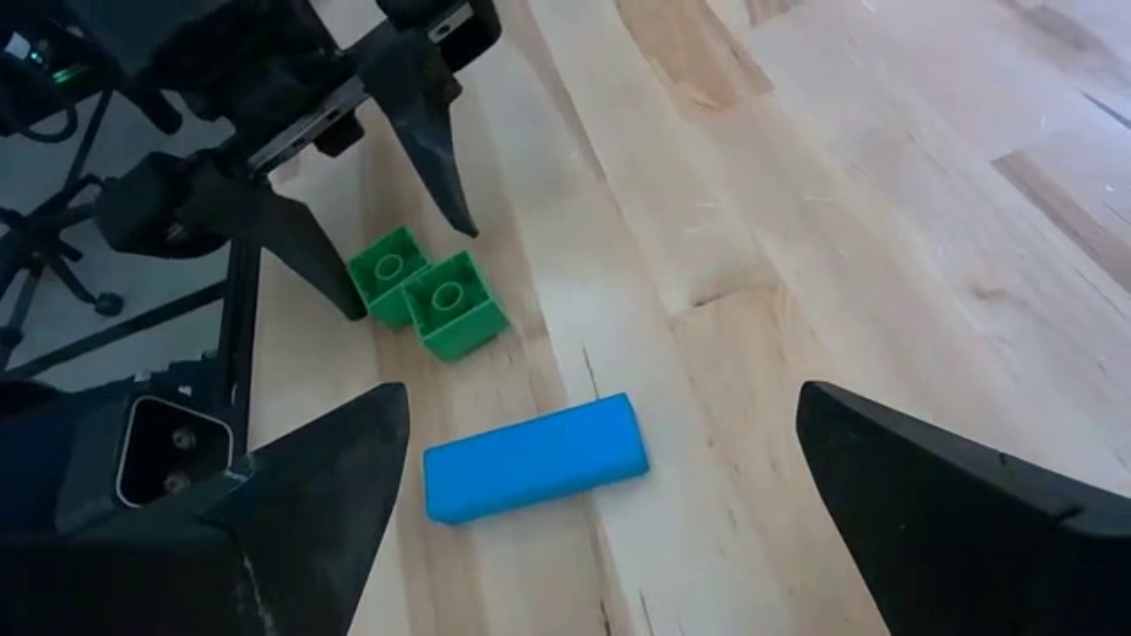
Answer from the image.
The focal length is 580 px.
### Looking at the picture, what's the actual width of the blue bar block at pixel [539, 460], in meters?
0.026 m.

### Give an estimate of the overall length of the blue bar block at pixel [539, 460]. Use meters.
0.074 m.

